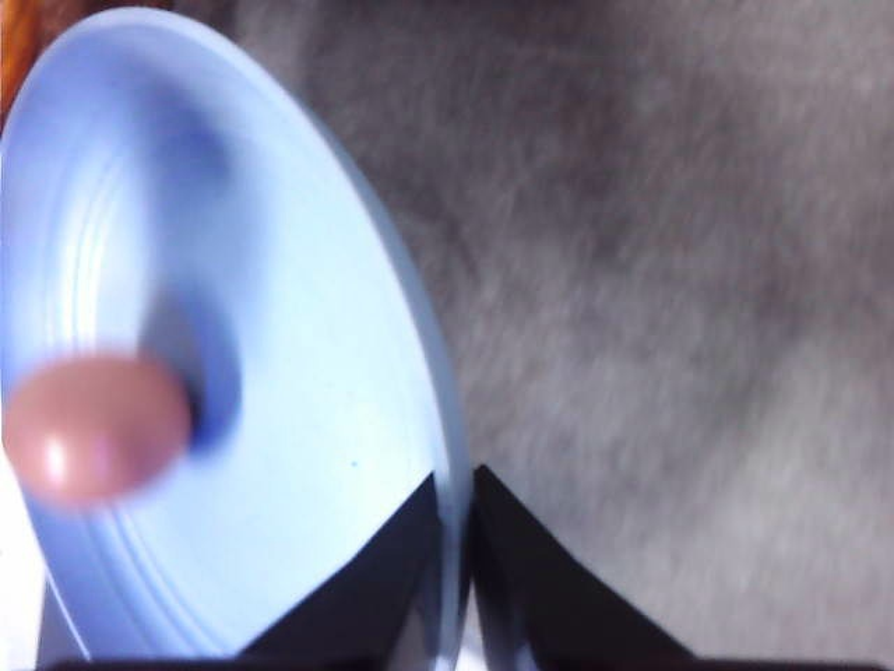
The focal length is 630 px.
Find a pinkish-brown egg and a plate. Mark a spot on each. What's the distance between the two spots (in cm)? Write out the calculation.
Pinkish-brown egg: pixel (94, 425), depth ≈ 16.9 cm
Plate: pixel (190, 222), depth ≈ 16.9 cm
Difference across the image ≈ 6.0 cm
Depth difference = 16.9 - 16.9 = 0.0 cm
Total distance = √(difference across the image² + depth difference²) = √(6.0² + 0.0²) = 6.0 cm
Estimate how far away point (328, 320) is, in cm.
14.2
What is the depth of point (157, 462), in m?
0.178
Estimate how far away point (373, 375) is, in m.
0.135
